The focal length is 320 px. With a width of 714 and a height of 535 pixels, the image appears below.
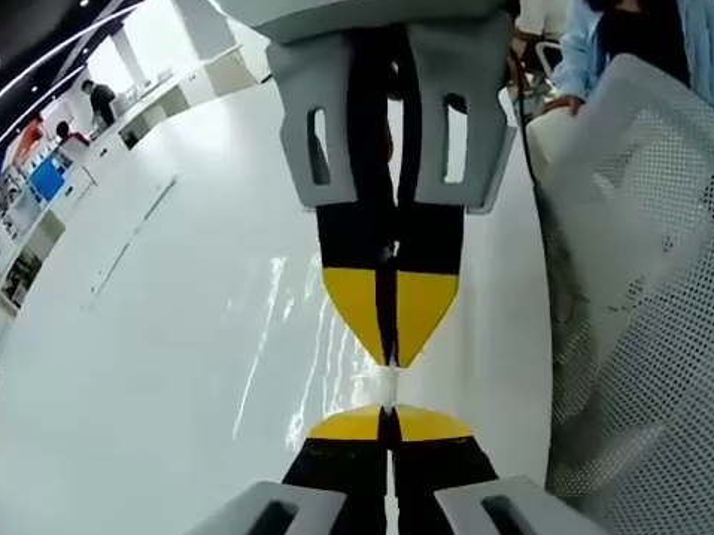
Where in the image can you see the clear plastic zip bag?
(388, 386)

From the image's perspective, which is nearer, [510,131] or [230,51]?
[510,131]

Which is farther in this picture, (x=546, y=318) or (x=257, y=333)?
(x=257, y=333)

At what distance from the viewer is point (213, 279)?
0.999 ft

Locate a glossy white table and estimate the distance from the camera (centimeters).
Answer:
(167,394), 23.2 centimeters

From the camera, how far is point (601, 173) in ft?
0.59

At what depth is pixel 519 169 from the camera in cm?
28.6

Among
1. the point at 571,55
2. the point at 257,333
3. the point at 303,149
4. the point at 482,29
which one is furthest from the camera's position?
the point at 571,55

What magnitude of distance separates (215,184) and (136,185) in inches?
13.82

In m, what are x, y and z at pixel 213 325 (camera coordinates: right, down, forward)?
(-0.132, 0.053, 0.266)

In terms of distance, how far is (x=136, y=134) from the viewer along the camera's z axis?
98.63 inches

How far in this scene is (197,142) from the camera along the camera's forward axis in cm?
62.1

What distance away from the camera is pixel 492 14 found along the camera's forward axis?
6.4cm

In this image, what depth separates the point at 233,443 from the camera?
192 millimetres

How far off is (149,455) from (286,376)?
6.33 inches

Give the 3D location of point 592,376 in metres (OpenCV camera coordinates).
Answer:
(0.145, 0.070, 0.148)

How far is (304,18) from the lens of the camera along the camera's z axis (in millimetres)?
72

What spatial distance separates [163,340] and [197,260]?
0.10 meters

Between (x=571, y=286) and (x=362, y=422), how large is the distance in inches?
7.57
